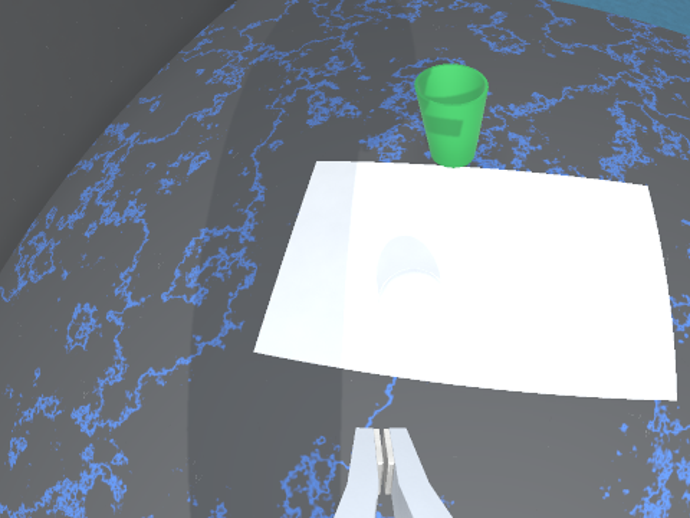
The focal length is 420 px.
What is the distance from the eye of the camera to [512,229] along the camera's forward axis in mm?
380

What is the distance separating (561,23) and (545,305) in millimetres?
504

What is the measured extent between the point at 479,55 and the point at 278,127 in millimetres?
301

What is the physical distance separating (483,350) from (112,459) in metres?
0.35

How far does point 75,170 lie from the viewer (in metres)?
0.59

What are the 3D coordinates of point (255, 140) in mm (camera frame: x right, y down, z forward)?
(-114, -152, 519)

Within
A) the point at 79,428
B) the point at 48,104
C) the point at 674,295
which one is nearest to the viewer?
the point at 674,295

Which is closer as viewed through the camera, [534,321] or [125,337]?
[534,321]

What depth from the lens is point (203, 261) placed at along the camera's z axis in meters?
0.43

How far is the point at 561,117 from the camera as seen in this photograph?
17.49 inches

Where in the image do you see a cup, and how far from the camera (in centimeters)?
(452, 121), 36.7 centimeters

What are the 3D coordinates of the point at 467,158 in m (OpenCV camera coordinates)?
(0.128, -0.104, 0.422)

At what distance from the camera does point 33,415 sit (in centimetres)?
37.1

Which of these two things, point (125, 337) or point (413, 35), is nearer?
point (125, 337)

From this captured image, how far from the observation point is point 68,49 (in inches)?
20.20

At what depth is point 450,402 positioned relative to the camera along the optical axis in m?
0.31

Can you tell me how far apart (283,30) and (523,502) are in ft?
2.47

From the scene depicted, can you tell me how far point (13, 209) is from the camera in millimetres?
511
